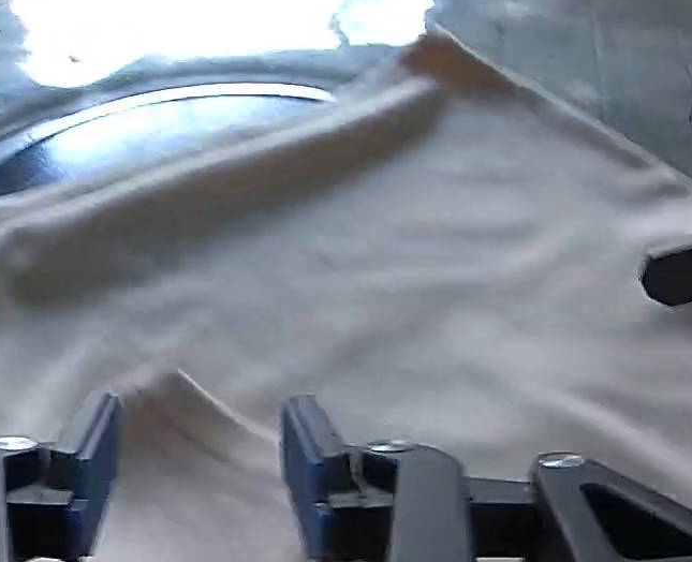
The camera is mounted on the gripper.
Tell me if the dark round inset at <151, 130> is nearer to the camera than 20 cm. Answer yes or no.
no
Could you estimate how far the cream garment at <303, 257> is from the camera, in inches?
11.4 in
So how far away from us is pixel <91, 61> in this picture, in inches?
16.5 in
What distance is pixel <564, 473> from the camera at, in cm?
9.8 cm
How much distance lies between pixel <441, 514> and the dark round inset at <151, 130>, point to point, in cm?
30.2 cm
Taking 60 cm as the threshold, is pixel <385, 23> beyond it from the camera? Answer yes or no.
no
